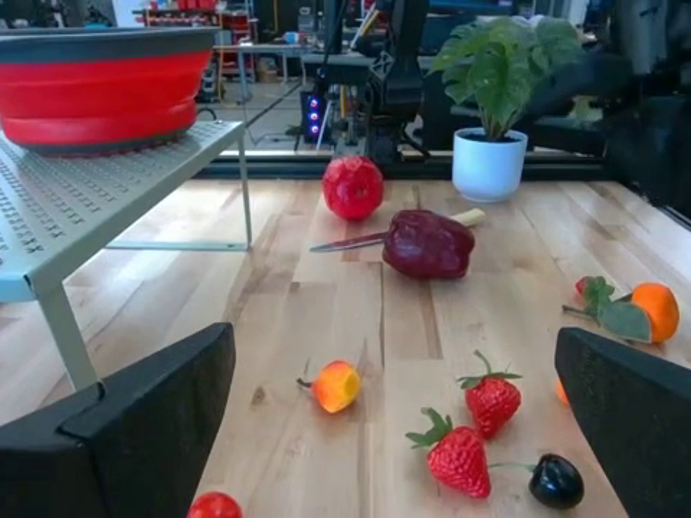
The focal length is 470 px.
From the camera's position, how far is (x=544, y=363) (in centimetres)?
34.0

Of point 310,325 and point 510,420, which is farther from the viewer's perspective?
point 310,325

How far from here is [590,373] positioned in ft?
0.304

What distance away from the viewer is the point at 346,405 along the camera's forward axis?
295 millimetres

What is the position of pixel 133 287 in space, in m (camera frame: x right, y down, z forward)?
(-0.204, 0.027, 0.450)

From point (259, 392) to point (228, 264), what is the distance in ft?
0.653

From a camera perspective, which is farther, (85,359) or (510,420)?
(510,420)

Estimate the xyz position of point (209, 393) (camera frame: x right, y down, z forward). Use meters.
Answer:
(-0.027, 0.027, 0.092)

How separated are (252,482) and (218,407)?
18.7 cm

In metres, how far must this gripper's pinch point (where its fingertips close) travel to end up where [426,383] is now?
0.229

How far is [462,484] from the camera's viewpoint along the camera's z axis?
0.768ft

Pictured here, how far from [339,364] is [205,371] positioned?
0.216 metres

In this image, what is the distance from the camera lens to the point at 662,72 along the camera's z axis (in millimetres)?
303

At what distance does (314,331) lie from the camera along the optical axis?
383 millimetres

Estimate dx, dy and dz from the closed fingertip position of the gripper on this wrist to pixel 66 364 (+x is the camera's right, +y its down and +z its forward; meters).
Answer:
(-0.139, 0.028, 0.103)

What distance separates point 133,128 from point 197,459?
33.0 centimetres

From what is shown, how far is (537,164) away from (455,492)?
62.0 centimetres

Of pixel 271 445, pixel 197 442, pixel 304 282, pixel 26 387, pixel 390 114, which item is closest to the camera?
pixel 197 442

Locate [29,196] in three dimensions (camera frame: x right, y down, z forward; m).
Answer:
(-0.182, -0.036, 0.271)

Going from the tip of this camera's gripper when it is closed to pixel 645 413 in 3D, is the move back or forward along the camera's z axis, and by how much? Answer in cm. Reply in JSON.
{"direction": "back", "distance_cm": 3.2}

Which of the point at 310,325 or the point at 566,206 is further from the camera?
the point at 566,206

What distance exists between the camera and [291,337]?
376mm

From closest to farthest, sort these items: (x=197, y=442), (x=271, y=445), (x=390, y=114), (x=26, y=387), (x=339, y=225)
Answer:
1. (x=197, y=442)
2. (x=271, y=445)
3. (x=26, y=387)
4. (x=339, y=225)
5. (x=390, y=114)

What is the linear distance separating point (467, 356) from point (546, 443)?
0.294 feet

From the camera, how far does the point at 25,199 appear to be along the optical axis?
266mm

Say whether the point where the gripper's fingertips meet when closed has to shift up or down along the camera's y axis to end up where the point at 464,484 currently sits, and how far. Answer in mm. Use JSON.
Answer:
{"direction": "down", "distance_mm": 95}

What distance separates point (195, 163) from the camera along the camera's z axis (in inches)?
13.43
